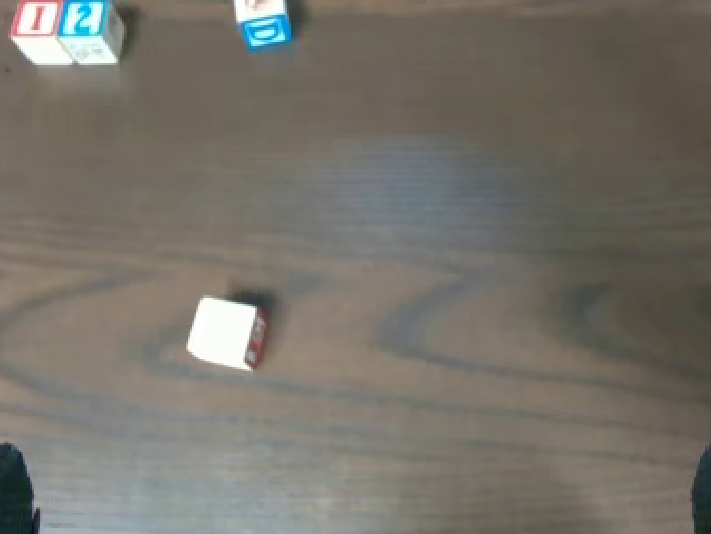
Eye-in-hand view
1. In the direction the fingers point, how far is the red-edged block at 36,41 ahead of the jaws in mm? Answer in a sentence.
Ignoring sideways offset, the red-edged block at 36,41 is ahead of the fingertips along the tool axis by 373 millimetres.
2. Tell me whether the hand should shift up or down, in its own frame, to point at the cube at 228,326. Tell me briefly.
It's down.
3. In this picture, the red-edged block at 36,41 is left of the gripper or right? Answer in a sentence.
With the gripper as reference, the red-edged block at 36,41 sits to the left.
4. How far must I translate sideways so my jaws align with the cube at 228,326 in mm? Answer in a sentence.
The TCP must translate sideways to align with the cube at 228,326, by 66 millimetres left.
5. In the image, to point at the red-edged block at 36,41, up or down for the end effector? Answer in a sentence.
Seen from the hand camera, aiming at the red-edged block at 36,41 calls for a shift up.
